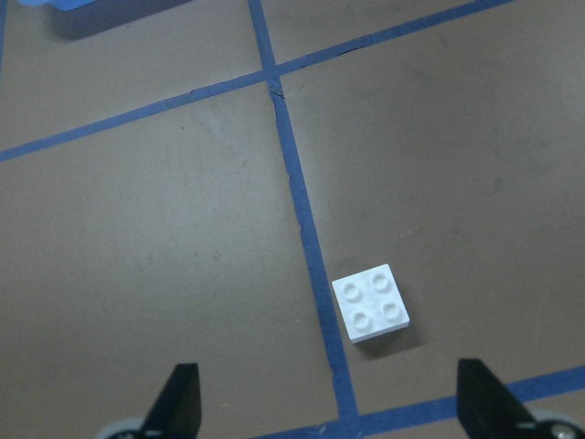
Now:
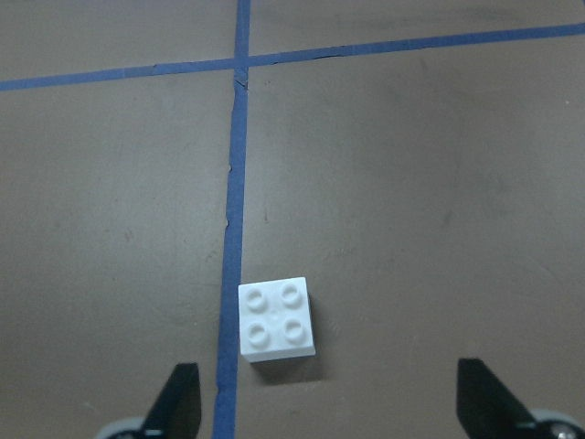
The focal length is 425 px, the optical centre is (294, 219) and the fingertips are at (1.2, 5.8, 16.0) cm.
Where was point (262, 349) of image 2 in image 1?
[368, 332]
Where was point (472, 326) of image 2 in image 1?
[539, 276]
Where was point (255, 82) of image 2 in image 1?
[290, 90]
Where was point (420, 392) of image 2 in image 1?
[506, 341]
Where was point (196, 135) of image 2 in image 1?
[249, 152]
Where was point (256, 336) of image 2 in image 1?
[360, 322]
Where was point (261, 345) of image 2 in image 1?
[366, 328]
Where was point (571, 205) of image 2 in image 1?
out of view
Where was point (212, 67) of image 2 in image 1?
[245, 82]
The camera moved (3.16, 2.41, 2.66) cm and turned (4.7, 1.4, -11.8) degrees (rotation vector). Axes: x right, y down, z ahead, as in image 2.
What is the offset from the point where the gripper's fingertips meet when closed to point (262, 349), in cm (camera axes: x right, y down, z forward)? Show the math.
Match in image 1: (368, 332)
Lens distortion: small
Without the rotation = (368, 332) rotated by (-4.7, -1.4, 11.8) degrees = (330, 382)
Parallax in x = 330 − 262 = 68 px
Pixels from centre = 330 − 294 = 36 px
Depth = (focal length × move right − pixels from centre × move ahead) / parallax = (425 × 3.16 − 36 × 2.66) / 68 = (1343 − 95.76) / 68 = 1247.24 / 68 = 18.3 cm
Right of the camera = (x − centre x) × depth / focal length = (262 − 294) × 18.3 / 425 = -1.4 cm
Down from the camera = (y − centre y) × depth / focal length = (349 − 219) × 18.3 / 425 = 5.6 cm
From the fingertips = (right, down, depth) − fingertips = (-1.4, 5.6, 18.3) − (1.2, 5.8, 16.0) = (-2.6, -0.2, 2.3) cm
Between the fingers? no
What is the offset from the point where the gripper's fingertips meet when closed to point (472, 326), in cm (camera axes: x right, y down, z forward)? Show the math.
Match in image 1: (539, 276)
Lens distortion: small
Without the rotation = (539, 276) rotated by (-4.7, -1.4, 11.8) degrees = (510, 359)
Parallax in x = 510 − 472 = 38 px
Pixels from centre = 510 − 294 = 216 px
Depth = (focal length × move right − pixels from centre × move ahead) / parallax = (425 × 3.16 − 216 × 2.66) / 38 = (1343 − 574.56) / 38 = 768.44 / 38 = 20.2 cm
Right of the camera = (x − centre x) × depth / focal length = (472 − 294) × 20.2 / 425 = 8.5 cm
Down from the camera = (y − centre y) × depth / focal length = (326 − 219) × 20.2 / 425 = 5.1 cm
From the fingertips = (right, down, depth) − fingertips = (8.5, 5.1, 20.2) − (1.2, 5.8, 16.0) = (7.3, -0.7, 4.2) cm
Between the fingers? no
